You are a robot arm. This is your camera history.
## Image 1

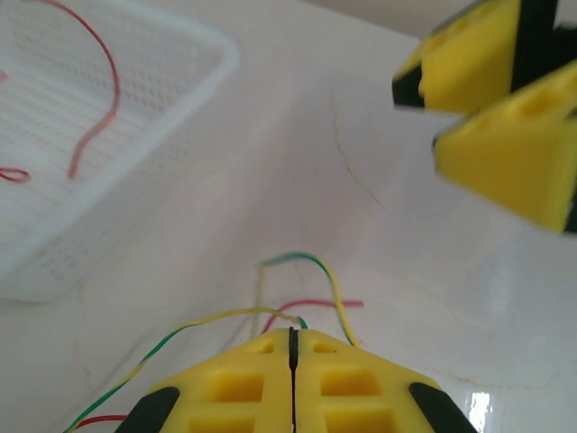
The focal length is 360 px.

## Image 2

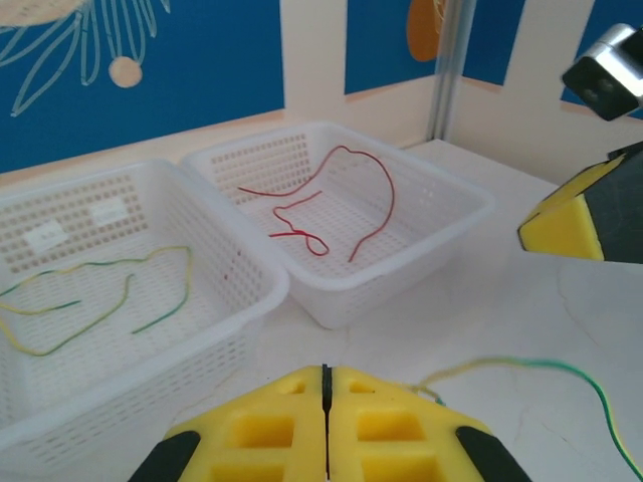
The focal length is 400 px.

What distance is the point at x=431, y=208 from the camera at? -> 51.3 cm
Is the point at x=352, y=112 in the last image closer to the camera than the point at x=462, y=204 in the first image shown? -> No
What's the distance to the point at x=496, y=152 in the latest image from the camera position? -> 81.5 cm
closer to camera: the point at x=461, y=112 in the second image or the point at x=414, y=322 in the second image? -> The point at x=414, y=322 in the second image
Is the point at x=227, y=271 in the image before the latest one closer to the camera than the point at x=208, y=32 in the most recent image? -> Yes
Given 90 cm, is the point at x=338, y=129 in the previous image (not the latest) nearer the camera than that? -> Yes
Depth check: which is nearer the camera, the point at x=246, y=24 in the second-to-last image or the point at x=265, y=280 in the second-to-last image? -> The point at x=265, y=280 in the second-to-last image
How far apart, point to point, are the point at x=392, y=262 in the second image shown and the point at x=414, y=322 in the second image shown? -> 11.1 cm
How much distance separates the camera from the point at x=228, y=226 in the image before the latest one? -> 30.6 cm
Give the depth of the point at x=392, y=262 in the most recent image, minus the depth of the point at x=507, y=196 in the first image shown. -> 25.1 cm
